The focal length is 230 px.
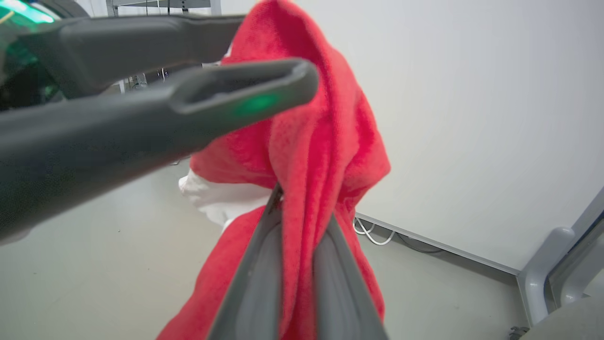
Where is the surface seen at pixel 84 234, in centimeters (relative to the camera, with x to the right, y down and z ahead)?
(-71.8, 22.1, 73.8)

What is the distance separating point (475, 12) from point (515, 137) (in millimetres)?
257

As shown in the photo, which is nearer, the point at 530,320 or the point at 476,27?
the point at 476,27

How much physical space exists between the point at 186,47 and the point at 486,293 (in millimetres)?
836

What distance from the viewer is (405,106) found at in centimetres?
53.9

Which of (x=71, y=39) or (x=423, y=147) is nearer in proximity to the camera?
(x=71, y=39)

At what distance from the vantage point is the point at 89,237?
2.389 ft

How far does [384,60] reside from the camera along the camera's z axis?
20.46 inches

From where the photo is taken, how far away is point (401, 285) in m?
0.616

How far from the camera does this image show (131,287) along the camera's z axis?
1.938 feet

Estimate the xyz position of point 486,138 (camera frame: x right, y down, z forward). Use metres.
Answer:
(0.399, -0.064, 0.484)

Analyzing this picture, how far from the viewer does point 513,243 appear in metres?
0.545

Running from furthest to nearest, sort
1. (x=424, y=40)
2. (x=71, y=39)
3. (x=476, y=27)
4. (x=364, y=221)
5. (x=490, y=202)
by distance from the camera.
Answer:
(x=364, y=221) > (x=490, y=202) > (x=424, y=40) > (x=476, y=27) > (x=71, y=39)

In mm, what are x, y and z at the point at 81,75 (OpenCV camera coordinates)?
(-66, -28, 66)

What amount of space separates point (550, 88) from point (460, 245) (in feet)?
1.379

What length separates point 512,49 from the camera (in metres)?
0.403

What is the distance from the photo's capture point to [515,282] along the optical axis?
0.618 m

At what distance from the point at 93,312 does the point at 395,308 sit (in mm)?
740

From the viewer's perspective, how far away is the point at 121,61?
6.8 centimetres

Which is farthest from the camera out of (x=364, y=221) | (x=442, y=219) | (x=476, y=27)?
(x=364, y=221)

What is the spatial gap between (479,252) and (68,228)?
1.287m

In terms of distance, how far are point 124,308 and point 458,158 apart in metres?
0.880
